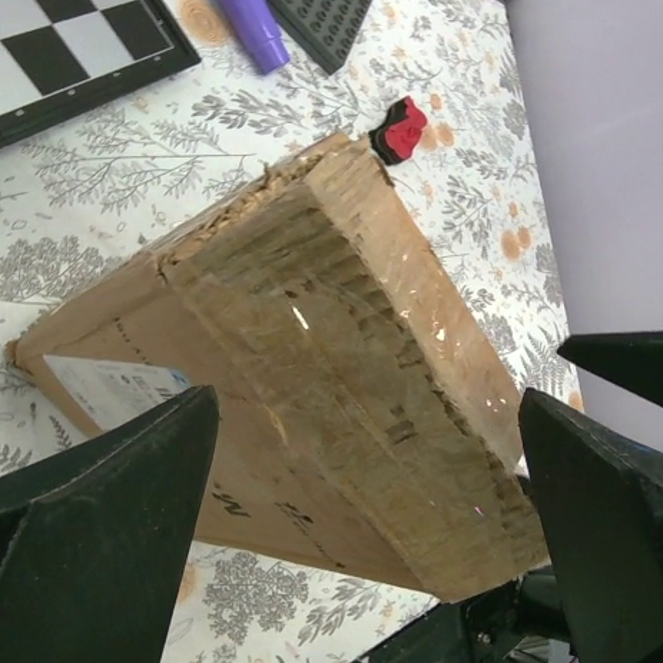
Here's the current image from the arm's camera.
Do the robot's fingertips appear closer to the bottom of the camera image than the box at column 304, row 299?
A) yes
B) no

A

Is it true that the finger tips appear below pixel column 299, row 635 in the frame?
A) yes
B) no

B

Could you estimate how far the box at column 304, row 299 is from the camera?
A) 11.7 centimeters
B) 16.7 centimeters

B

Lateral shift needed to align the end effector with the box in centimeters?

2.0 centimeters to the left

